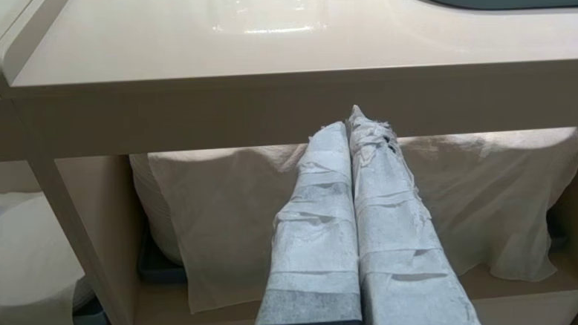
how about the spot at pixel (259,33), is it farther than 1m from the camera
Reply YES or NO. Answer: NO
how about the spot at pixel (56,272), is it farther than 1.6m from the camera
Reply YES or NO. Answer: NO
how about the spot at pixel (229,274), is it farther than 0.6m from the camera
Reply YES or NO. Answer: YES
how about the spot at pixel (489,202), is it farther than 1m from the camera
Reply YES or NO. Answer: NO
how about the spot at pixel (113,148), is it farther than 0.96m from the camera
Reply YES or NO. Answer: NO
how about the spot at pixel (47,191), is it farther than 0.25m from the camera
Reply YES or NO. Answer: YES
